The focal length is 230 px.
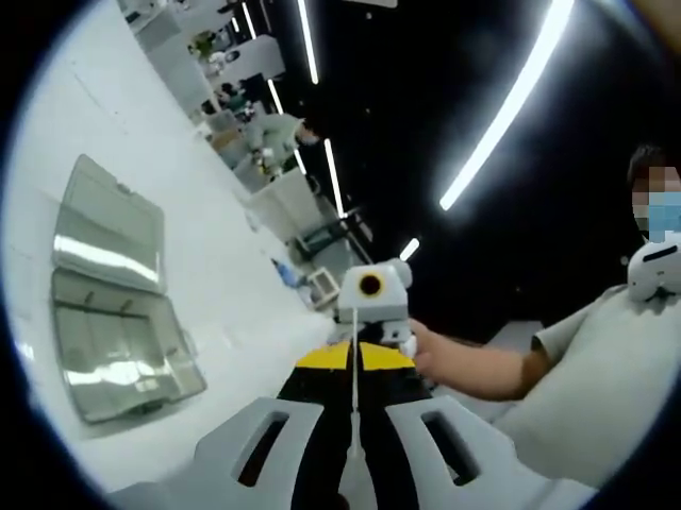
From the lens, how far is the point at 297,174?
1.20m

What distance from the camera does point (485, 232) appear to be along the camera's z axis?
2787mm

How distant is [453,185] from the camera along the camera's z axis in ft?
7.56

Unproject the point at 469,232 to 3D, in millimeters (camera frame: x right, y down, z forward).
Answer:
(1800, -225, 3061)

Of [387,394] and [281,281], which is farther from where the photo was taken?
[281,281]

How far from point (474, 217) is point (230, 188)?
9.859 feet

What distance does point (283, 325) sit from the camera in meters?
0.67

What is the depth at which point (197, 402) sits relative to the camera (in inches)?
6.97

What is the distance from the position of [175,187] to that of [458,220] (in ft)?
11.37

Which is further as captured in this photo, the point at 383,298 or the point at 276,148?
the point at 276,148

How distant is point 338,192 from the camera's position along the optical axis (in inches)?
206.24

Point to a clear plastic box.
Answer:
[122,356]

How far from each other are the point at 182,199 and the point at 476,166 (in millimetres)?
2285

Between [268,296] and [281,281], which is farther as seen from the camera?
[281,281]

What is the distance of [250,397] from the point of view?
0.28 m

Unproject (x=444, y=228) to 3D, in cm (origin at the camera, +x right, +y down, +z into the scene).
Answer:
(156.9, -30.2, 353.3)

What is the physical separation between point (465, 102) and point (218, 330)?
2.87 metres

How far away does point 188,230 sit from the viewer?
414 mm

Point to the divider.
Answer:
[354, 409]
